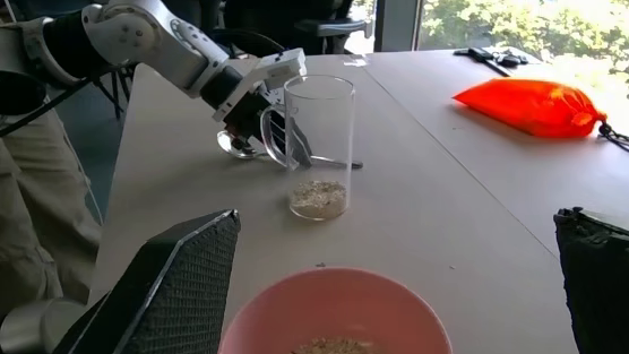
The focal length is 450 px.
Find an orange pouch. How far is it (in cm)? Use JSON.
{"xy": [541, 108], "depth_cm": 61.5}
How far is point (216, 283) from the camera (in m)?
0.09
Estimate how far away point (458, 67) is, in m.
0.87
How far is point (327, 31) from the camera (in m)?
1.05
